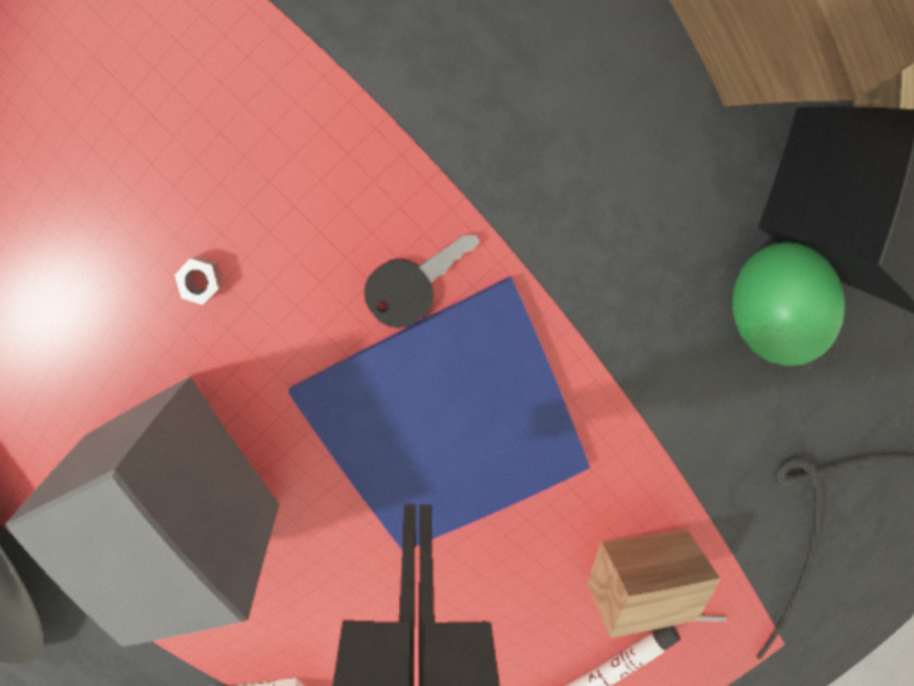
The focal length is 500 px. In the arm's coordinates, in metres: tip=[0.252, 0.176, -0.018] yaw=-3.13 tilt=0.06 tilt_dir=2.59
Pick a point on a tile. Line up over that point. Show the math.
Tile: at (448, 415)
Where the gripper would land: (411, 444)
Error right in the picture ≈ 0.012 m
Error up in the picture ≈ 0.011 m
Picture right, in the arm's axes = (cos(yaw), sin(yaw)) = (cos(-3.13), sin(-3.13)) = (-1.000, -0.012)
Picture up, in the arm's axes = (-sin(yaw), cos(yaw)) = (0.012, -1.000)
Move = error right * picture right + error up * picture up = 0.012 * (-1.000, -0.012) + 0.011 * (0.012, -1.000) = (-0.012, -0.011) m
New position = tip + move = (0.252, 0.176) + (-0.012, -0.011) = (0.240, 0.165) m
Distance to move = sqrt((-0.012)^2 + (-0.011)^2) = 0.016 m
Lined up before moving (within 0.02 m)? 0.016 < 0.02, so yes
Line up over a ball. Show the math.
Ball: at (788, 304)
Where the gripper would land: (411, 444)
Error right in the picture ≈ 0.115 m
Error up in the picture ≈ 0.062 m
Picture right, in the arm's axes = (cos(yaw), sin(yaw)) = (cos(-3.13), sin(-3.13)) = (-1.000, -0.012)
Picture up, in the arm's axes = (-sin(yaw), cos(yaw)) = (0.012, -1.000)
Move = error right * picture right + error up * picture up = 0.115 * (-1.000, -0.012) + 0.062 * (0.012, -1.000) = (-0.114, -0.063) m
New position = tip + move = (0.252, 0.176) + (-0.114, -0.063) = (0.138, 0.113) m
Distance to move = sqrt((-0.114)^2 + (-0.063)^2) = 0.130 m
Lined up before moving (within 0.02 m)? 0.130 >= 0.02, so no
